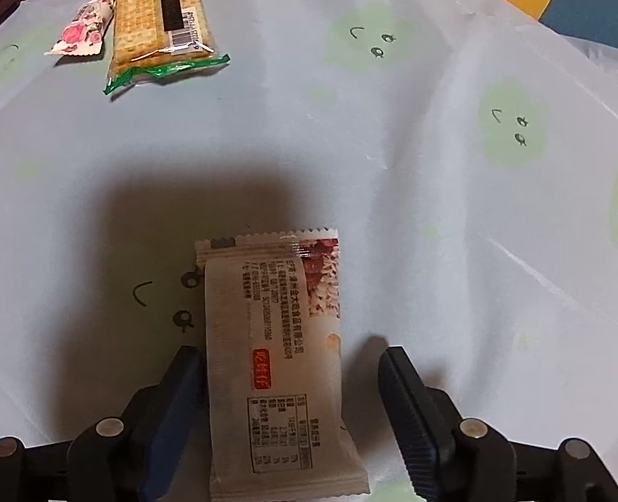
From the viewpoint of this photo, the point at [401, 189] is 16 cm away.
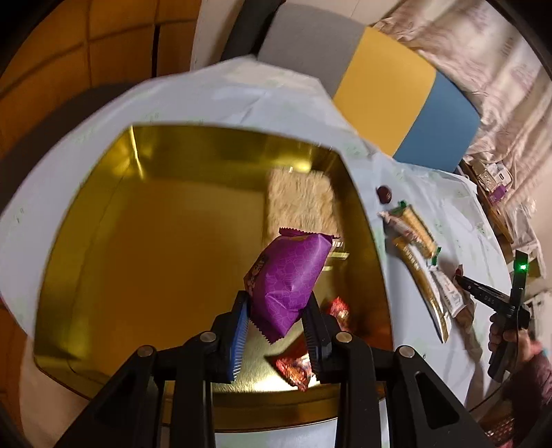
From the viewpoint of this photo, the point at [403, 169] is 37 cm away.
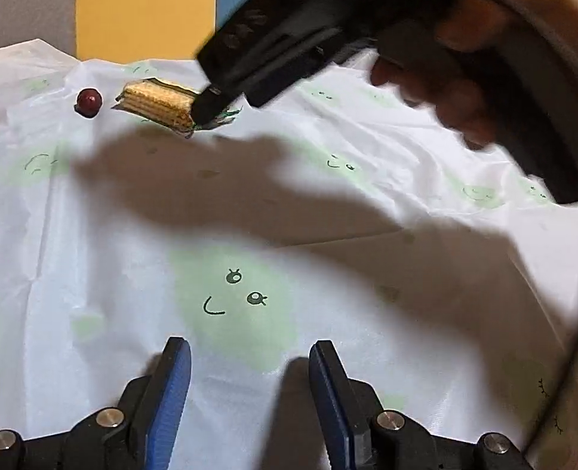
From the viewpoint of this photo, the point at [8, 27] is 60 cm away.
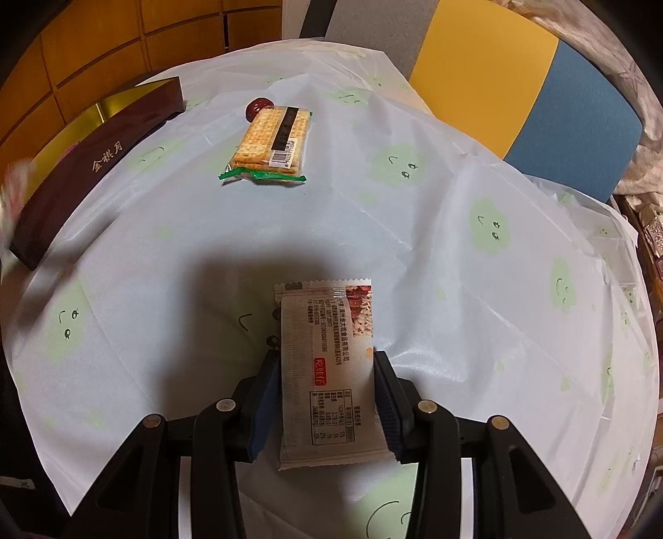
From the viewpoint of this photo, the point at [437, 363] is 13 cm away.
